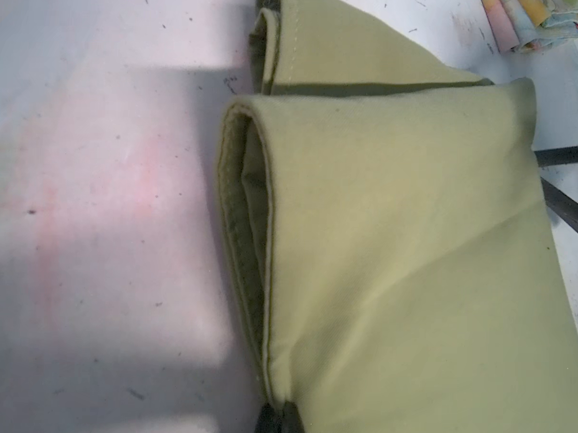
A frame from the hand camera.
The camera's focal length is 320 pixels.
Given pixel (154,125) and pixel (8,160), the farther one from the lens is pixel (154,125).
Pixel (399,49) is at a depth of 13.8cm.
Measured from the camera, pixel (247,203) is 10.0cm away.
Of pixel (464,281) and pixel (115,282), the one sitting further away is pixel (464,281).
In the real scene, pixel (245,31) and pixel (115,282) are separated by 9.4cm, point to point.
In camera coordinates, pixel (245,31) has a depth of 12.1cm.
The distance of pixel (154,125) from pixel (399,49) is about 10.4cm.
The real-world distance between pixel (8,160) and pixel (247,203) is approximately 6.0cm.
